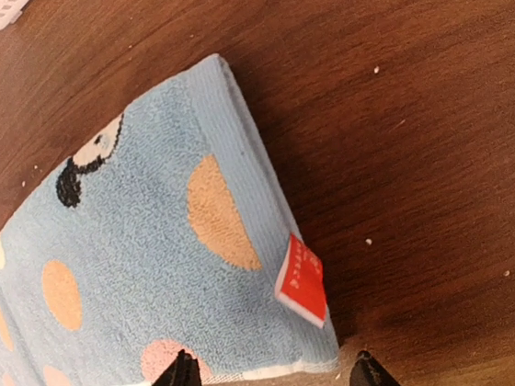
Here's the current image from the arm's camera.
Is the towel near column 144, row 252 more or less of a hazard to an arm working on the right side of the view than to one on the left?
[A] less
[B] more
[A] less
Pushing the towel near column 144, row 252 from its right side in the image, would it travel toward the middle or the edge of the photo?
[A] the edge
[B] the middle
[A] the edge
